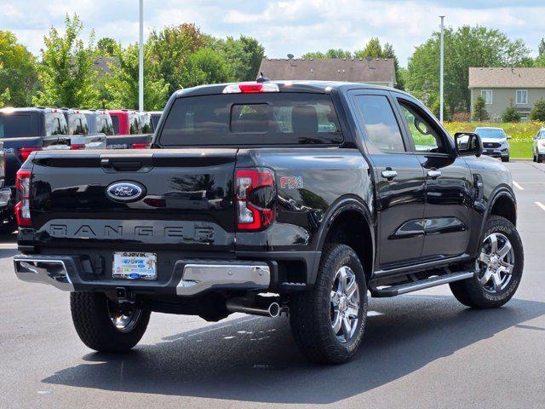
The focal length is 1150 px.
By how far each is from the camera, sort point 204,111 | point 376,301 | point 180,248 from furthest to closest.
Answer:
1. point 376,301
2. point 204,111
3. point 180,248

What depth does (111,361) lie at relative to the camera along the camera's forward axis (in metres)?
7.86

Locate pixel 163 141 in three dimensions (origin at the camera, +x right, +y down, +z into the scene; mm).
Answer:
(-835, -481, 8859)

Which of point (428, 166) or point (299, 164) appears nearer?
point (299, 164)

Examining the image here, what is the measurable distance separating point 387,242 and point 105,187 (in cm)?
228

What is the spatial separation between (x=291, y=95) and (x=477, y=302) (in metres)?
2.78

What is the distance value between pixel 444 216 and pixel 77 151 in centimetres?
326

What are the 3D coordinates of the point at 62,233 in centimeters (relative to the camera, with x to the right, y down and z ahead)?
(-133, 18, 729)

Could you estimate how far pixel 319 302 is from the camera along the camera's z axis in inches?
284

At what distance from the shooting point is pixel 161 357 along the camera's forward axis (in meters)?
7.93

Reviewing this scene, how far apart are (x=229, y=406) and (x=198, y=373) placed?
94 centimetres

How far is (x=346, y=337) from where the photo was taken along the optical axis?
768 centimetres

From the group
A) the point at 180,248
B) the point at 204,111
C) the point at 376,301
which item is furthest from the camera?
the point at 376,301

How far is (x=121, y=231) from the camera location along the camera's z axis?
713 cm

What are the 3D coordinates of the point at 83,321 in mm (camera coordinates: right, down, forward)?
(-1309, 809, 7957)

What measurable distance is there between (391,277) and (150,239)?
2379mm

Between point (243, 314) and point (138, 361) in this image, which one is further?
point (243, 314)

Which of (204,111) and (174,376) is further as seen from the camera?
(204,111)

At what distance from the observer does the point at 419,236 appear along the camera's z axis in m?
8.88

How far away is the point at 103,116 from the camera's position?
85.6 ft

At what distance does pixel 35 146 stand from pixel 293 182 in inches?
470

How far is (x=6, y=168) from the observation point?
17312 mm

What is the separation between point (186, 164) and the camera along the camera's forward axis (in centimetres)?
697
